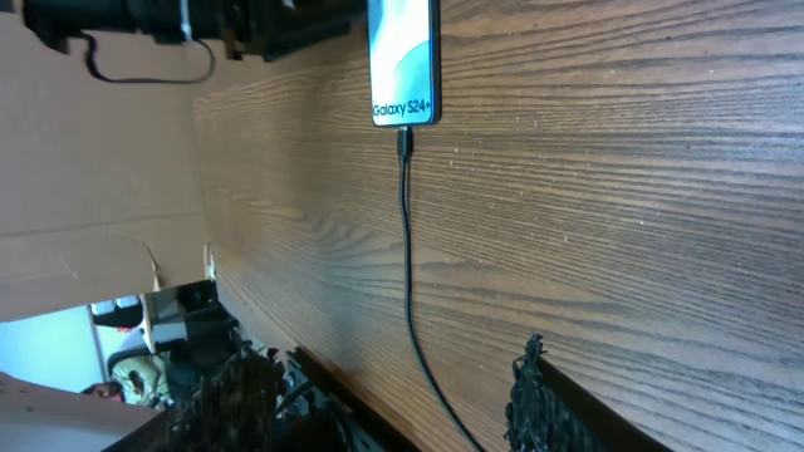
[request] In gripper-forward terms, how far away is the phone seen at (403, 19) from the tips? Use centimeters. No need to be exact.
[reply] 26 cm forward.
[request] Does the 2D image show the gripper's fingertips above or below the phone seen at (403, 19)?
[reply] In the 2D image, the gripper's fingertips are below the phone seen at (403, 19).
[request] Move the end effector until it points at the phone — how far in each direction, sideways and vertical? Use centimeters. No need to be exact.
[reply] That's 0 cm right and 8 cm up.
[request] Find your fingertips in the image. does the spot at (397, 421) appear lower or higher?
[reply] The spot at (397, 421) is lower in the image.
